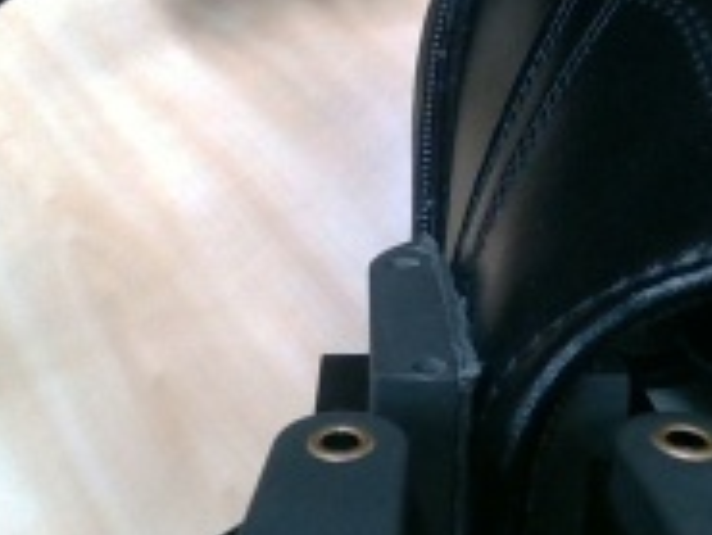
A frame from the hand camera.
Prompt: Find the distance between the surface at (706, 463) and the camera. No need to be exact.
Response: Around 69mm.

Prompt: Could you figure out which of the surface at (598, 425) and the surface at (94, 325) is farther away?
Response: The surface at (94, 325).

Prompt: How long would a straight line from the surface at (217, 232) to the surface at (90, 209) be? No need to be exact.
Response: Around 70mm.

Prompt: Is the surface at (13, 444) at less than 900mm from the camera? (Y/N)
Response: Y.

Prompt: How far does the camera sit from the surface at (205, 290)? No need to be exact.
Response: Around 361mm.

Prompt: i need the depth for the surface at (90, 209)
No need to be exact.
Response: Around 398mm.

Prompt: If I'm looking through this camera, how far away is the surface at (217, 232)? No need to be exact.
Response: Around 372mm.

